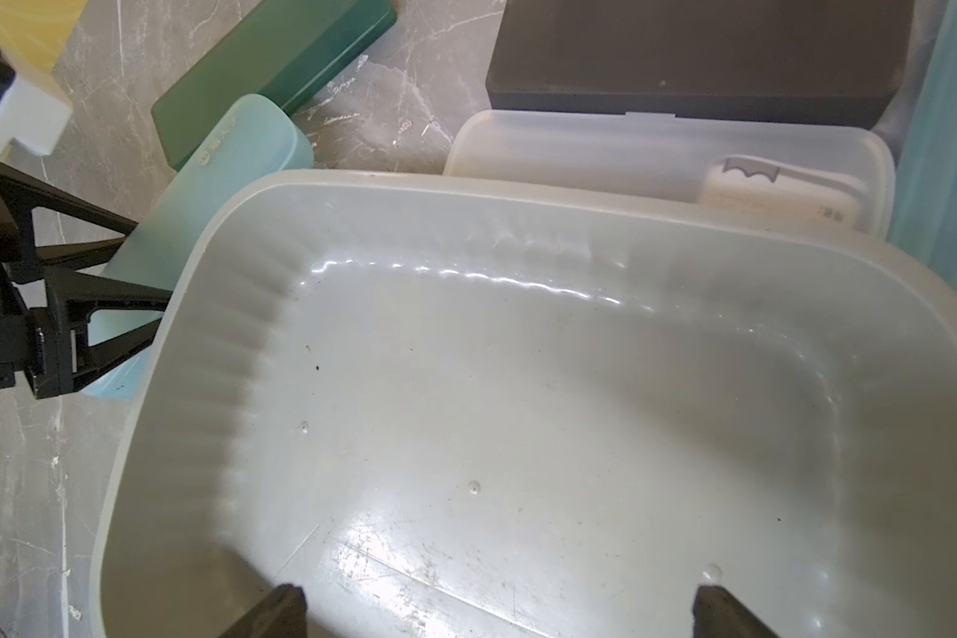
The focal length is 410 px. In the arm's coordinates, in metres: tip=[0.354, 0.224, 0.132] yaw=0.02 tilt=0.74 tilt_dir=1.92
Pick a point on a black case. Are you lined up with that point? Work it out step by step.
Black case: at (692, 56)
Where the gripper would land if lowered straight down: (560, 534)
Error right in the image ≈ 0.077 m
Error up in the image ≈ 0.223 m
Image right, in the arm's axes = (cos(yaw), sin(yaw)) = (cos(0.02), sin(0.02)) = (1.000, 0.020)
Image up, in the arm's axes = (-sin(yaw), cos(yaw)) = (-0.020, 1.000)
Move = error right * image right + error up * image up = 0.077 * (1.000, 0.020) + 0.223 * (-0.020, 1.000) = (0.073, 0.225) m
Goal = tip + move = (0.354, 0.224) + (0.073, 0.225) = (0.427, 0.449) m
Distance to move = sqrt(0.073^2 + 0.225^2) = 0.237 m
Lined up (within 0.02 m)? 0.237 >= 0.02, so no
